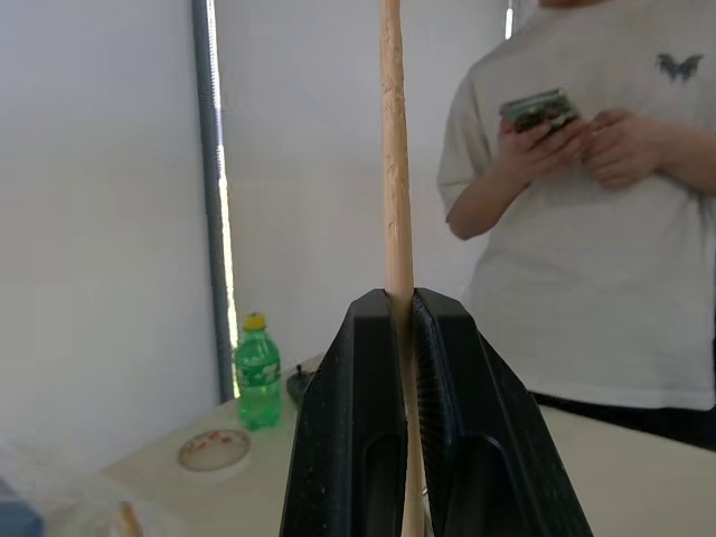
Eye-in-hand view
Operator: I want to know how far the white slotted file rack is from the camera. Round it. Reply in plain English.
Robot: I don't see a white slotted file rack.
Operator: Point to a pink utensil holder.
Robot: This photo doesn't show any pink utensil holder.
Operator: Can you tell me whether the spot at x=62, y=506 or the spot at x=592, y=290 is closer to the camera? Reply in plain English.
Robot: The closer one is the spot at x=62, y=506.
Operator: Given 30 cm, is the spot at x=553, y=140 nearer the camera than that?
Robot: No
